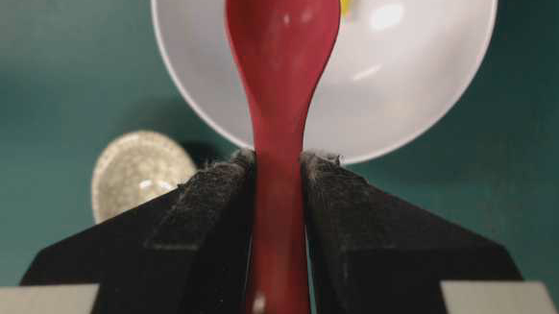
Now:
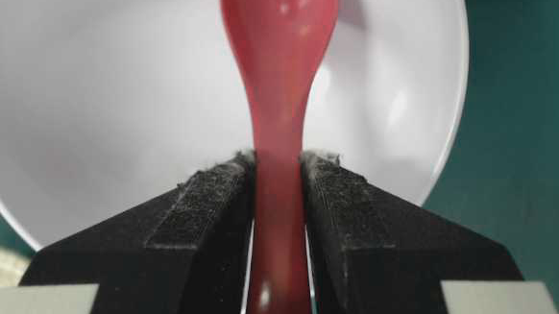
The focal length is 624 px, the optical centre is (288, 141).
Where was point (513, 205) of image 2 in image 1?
[537, 127]
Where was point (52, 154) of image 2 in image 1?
[211, 56]
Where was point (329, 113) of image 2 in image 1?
[404, 46]
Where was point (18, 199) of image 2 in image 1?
[192, 79]
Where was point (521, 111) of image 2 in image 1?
[546, 55]
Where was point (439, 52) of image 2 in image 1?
out of view
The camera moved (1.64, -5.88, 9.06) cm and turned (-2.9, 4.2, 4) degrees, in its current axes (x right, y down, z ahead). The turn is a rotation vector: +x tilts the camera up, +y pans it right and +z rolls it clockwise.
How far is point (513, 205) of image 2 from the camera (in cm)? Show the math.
In image 1: (537, 127)
Lens distortion: small
Corrected for the turn = (537, 127) rotated by (2.9, -4.2, -4) degrees = (483, 81)
Shift in y = 81 − 205 = -124 px
Pixels from centre = 81 − 141 = -60 px
Depth = (focal length × move down − pixels from centre × move ahead) ÷ shift = (624 × (-5.88) − (-60) × 9.06) ÷ (-124) = (-3669.12 − (-543.6)) ÷ (-124) = -3125.52 ÷ (-124) = 25.2 cm
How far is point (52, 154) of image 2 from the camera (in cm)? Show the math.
In image 1: (211, 56)
Lens distortion: small
Corrected for the turn = (211, 56) rotated by (2.9, -4.2, -4) degrees = (156, 30)
Shift in y = 30 − 154 = -124 px
Pixels from centre = 30 − 141 = -111 px
Depth = (focal length × move down − pixels from centre × move ahead) ÷ shift = (624 × (-5.88) − (-111) × 9.06) ÷ (-124) = (-3669.12 − (-1005.66)) ÷ (-124) = -2663.46 ÷ (-124) = 21.5 cm
